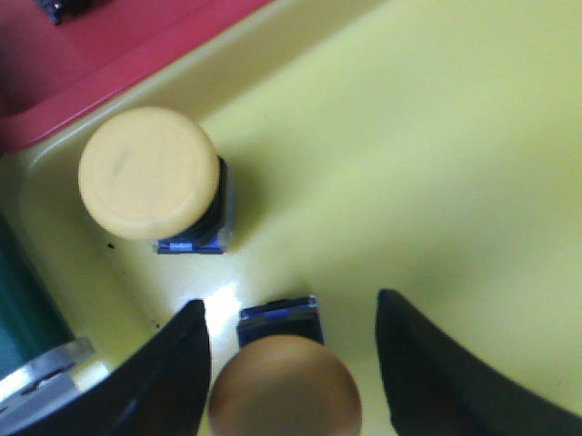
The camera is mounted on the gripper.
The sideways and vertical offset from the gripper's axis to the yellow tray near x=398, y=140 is 4.8 cm to the right and 2.7 cm up.
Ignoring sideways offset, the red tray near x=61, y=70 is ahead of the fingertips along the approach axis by 12.2 cm.
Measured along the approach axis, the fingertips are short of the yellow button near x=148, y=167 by 2.5 cm.
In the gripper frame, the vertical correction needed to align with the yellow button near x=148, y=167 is 3.7 cm up.
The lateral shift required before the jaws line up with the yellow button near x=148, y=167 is 4.3 cm to the left.
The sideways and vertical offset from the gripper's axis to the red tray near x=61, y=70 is 11.0 cm to the left and 5.7 cm up.
